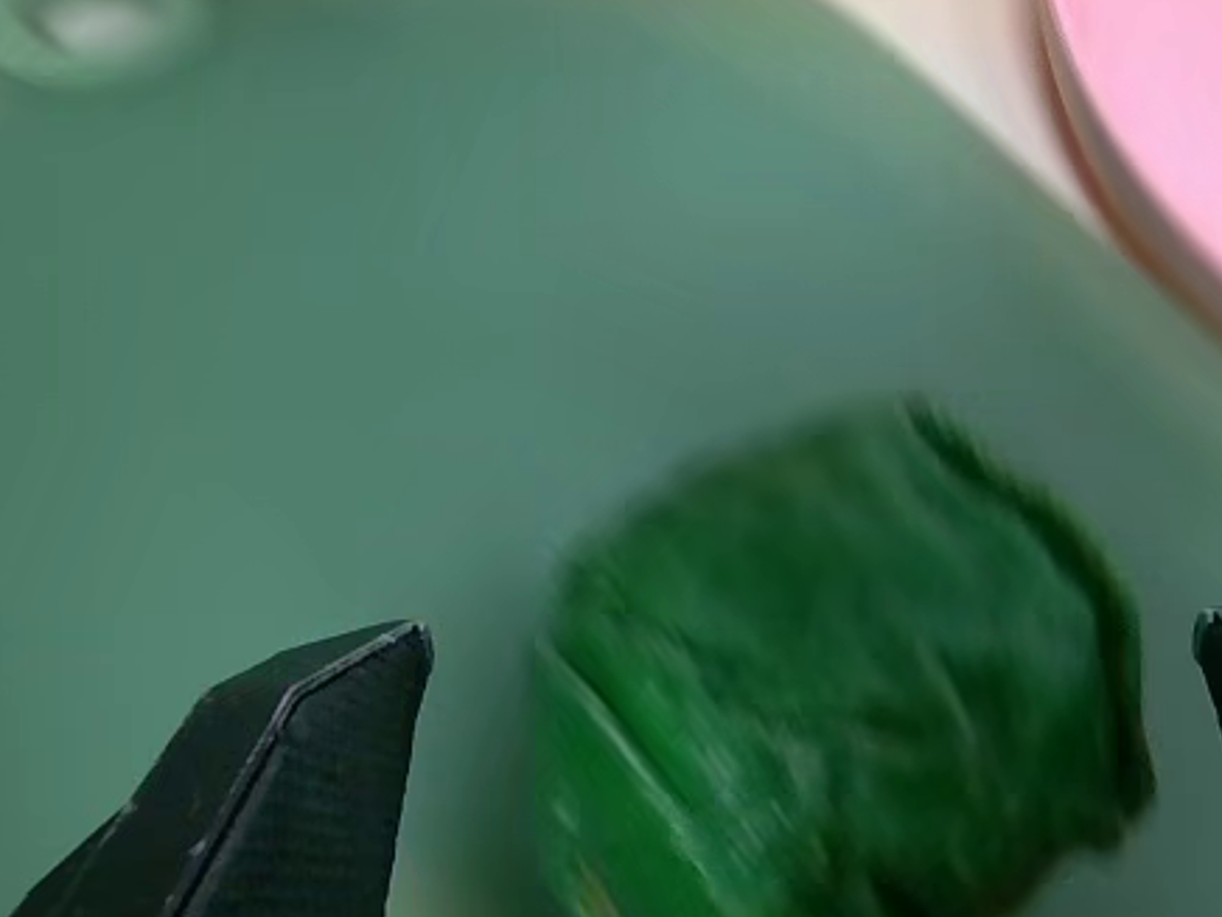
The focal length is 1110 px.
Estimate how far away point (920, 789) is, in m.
0.094
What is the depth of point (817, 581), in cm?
10.1
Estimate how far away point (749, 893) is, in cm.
8.9
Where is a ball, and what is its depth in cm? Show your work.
Location: (842, 694)
Opposite edges: (562, 905), (1075, 525)
Span in pixels = sqrt((1075 - 562)**2 + (905 - 525)**2) = 638 px
Physical span ~ 5.9 cm
Depth = focal length * physical span / span in pixels = 1110 * 5.9 / 638 = 10.3 cm
